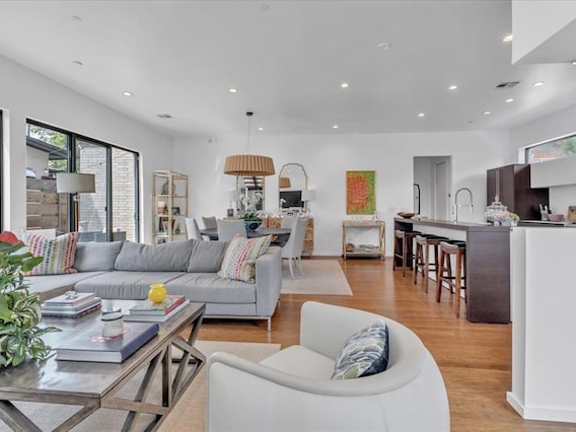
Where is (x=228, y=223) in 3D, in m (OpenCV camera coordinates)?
(-0.85, 0.11, 4.49)

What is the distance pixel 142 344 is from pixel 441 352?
7.18 ft

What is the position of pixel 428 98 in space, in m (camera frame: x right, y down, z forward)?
(2.22, -1.85, 4.96)

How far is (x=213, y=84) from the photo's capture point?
4406 mm

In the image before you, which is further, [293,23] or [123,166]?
[123,166]

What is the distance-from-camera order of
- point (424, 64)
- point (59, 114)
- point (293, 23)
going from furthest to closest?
point (59, 114), point (424, 64), point (293, 23)

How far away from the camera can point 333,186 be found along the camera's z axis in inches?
292

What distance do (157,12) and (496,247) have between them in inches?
151

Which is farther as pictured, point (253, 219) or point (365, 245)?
point (365, 245)

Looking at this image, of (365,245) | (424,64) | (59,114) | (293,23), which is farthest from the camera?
(365,245)

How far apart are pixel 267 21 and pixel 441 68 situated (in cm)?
229

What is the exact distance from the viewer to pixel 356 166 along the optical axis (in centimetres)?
732

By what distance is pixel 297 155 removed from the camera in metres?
7.44

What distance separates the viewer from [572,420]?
5.52ft

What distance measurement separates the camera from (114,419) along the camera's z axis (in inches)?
65.7

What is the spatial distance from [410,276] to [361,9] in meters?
3.93

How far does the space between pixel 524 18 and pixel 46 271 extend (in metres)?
4.50

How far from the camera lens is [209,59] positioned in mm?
3656

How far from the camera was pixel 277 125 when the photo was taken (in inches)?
256

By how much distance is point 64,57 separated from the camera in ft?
11.9

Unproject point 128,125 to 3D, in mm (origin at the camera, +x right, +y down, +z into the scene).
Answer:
(-3068, -1746, 6032)

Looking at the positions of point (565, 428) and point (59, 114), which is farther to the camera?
point (59, 114)

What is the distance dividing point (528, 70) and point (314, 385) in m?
4.77
